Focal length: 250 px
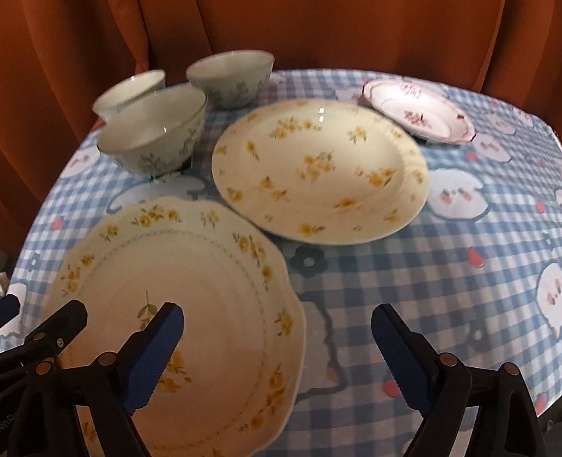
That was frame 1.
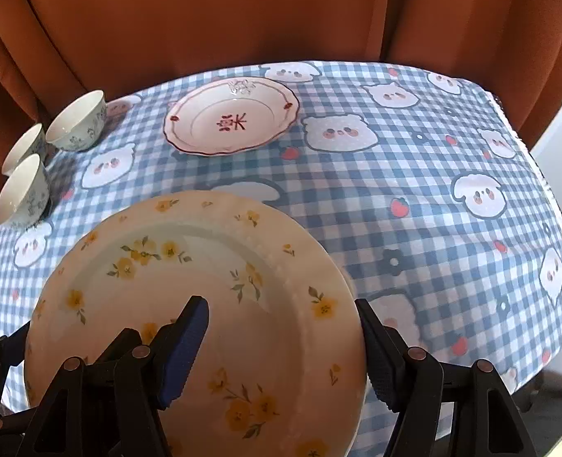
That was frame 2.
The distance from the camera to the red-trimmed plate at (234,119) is 0.323 m.
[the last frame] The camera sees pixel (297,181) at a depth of 0.275 m.
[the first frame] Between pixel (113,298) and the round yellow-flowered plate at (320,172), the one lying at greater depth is the round yellow-flowered plate at (320,172).
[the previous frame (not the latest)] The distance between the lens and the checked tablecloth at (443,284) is 0.179 m.
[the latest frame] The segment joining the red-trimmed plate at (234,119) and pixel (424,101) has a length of 0.343 m.
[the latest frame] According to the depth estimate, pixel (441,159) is 0.299 m from the camera.
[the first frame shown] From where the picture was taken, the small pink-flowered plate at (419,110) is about 0.327 m away.
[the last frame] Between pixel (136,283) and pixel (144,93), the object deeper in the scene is pixel (144,93).
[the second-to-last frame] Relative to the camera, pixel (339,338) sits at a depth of 0.162 m.
